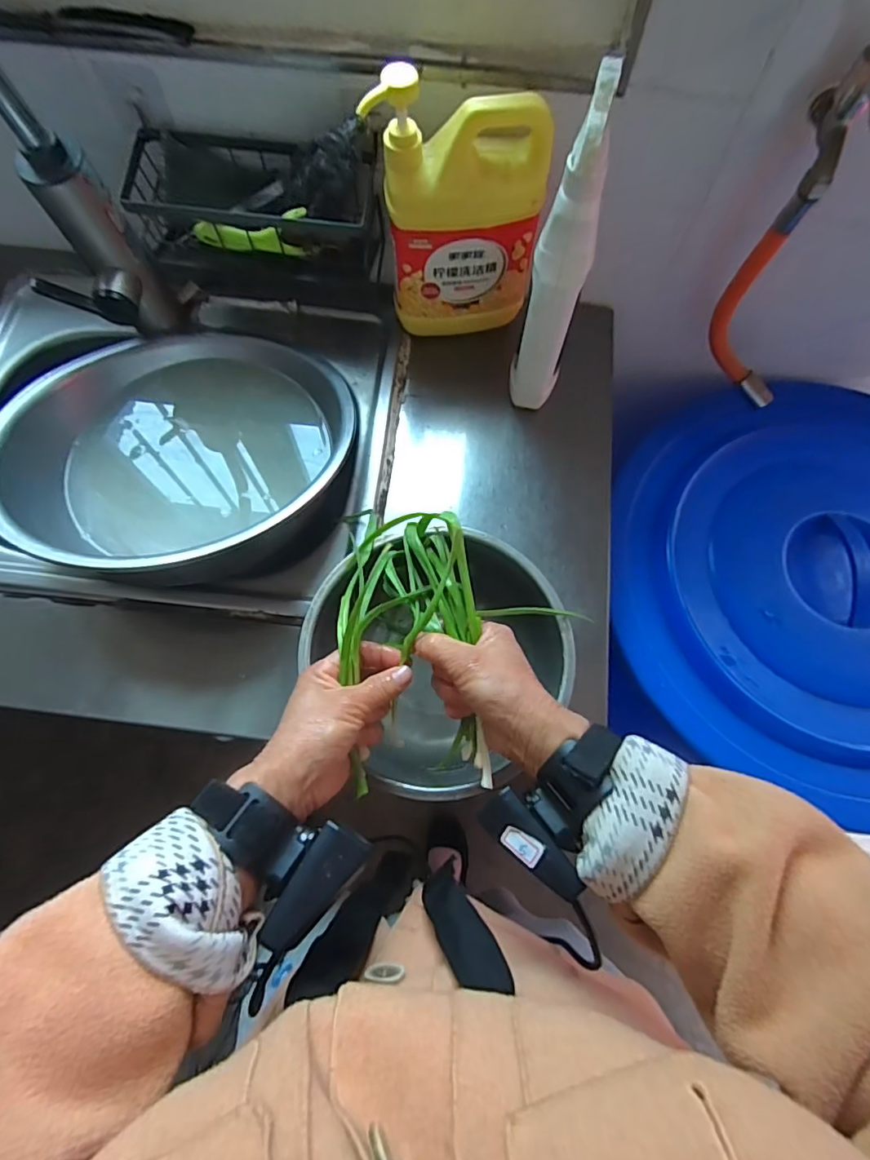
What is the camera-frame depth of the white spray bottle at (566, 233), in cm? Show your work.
Edge pixels: (621, 61), (517, 408)
Actual span parallel to the image plane ≈ 33.5 cm
Span in pixels = √((621 − 517)² + (408 − 61)²) = 362 px
Focal length ≈ 520 px
Depth = focal length × actual span / span in pixels = 520 × 33.5 / 362 = 48.1 cm
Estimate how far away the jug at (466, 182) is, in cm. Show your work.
Edge pixels: (413, 66), (413, 336)
Actual span parallel to the image plane ≈ 26.3 cm
Span in pixels = 336 − 66 = 270 px
Depth = focal length × actual span / span in pixels = 520 × 26.3 / 270 = 50.7 cm
